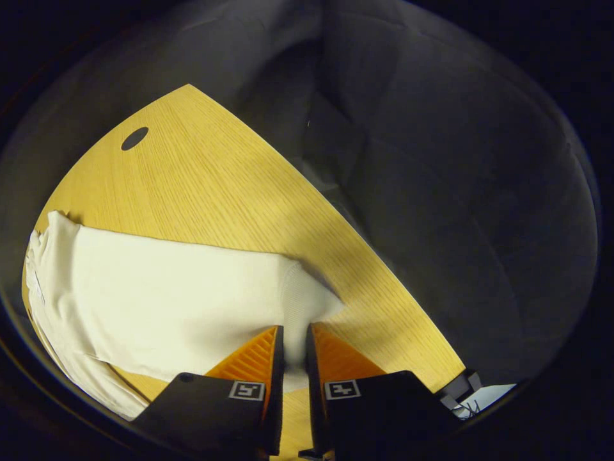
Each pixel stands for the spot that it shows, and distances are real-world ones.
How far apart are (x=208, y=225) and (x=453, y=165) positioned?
0.426 m

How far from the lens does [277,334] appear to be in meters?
0.118

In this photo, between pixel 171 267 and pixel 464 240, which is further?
pixel 464 240

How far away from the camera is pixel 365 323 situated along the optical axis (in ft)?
0.533

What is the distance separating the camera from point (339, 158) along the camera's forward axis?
0.568m

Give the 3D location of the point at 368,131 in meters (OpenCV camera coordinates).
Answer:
(0.149, -0.268, 0.424)

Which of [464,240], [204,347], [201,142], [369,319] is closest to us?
[204,347]

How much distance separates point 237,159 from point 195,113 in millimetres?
158

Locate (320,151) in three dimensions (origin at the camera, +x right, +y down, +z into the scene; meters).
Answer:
(0.045, -0.292, 0.624)

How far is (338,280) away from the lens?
174 mm

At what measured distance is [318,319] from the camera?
15.5 cm

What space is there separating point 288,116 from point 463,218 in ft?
1.923

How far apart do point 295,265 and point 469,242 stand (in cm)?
41.7

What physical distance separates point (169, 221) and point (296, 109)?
22.59 inches

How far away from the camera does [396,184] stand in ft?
1.491

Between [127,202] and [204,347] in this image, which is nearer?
[204,347]

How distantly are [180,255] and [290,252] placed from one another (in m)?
0.103

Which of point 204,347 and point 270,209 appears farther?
point 270,209

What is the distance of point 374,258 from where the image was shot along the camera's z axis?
18.3 cm

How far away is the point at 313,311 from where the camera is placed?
0.487 feet

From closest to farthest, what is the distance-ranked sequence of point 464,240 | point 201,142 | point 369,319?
point 369,319 → point 201,142 → point 464,240

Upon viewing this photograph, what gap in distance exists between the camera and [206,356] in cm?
12.8

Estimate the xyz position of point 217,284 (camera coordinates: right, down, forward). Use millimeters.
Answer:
(-74, 51, 153)
